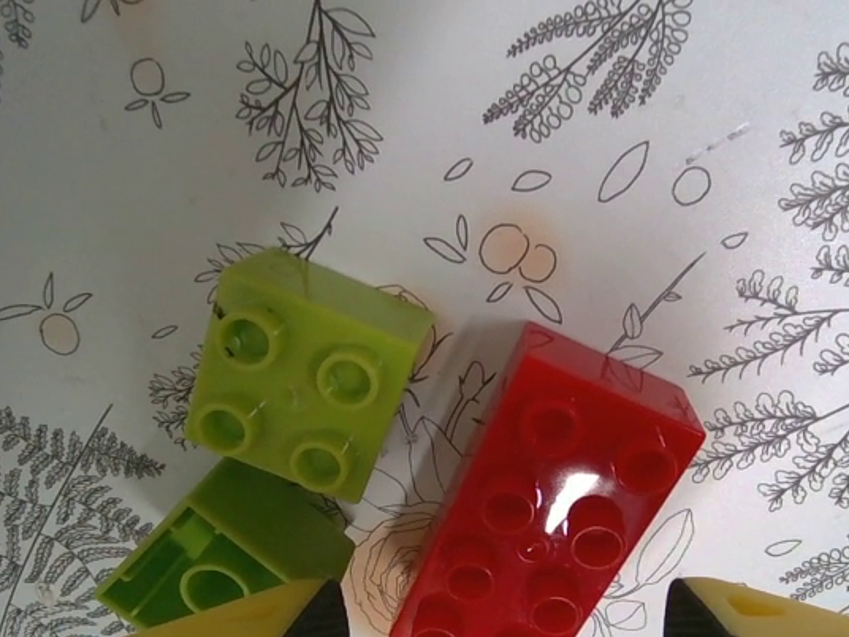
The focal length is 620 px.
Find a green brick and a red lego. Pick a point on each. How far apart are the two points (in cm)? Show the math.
Green brick: at (309, 349), depth: about 9.5 cm
Red lego: at (588, 442), depth: about 9.8 cm
Gap in the image plane: about 4.6 cm
Depth gap = 9.8 - 9.5 = 0.3 cm
Straight-line distance = sqrt(gap in the image plane^2 + depth gap^2) = sqrt(4.6^2 + 0.3^2) = 4.6 cm
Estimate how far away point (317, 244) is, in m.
0.108
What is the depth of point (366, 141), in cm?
10.1
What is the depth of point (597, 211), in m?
0.103
